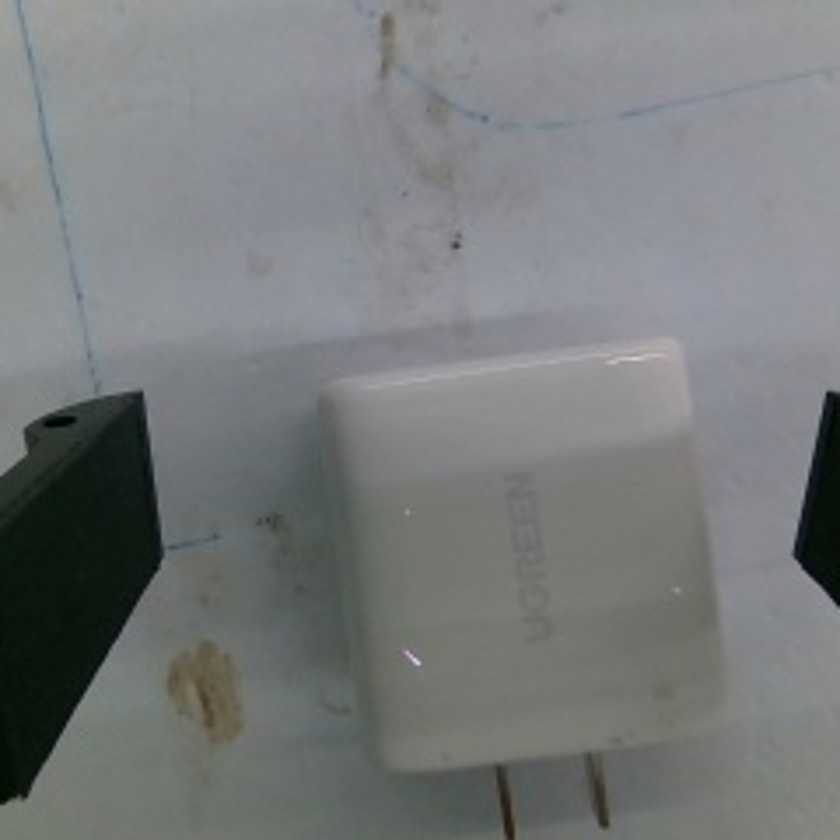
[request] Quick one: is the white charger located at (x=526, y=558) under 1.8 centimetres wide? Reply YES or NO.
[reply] NO.
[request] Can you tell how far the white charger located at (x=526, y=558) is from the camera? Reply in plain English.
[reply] Roughly 9 centimetres.
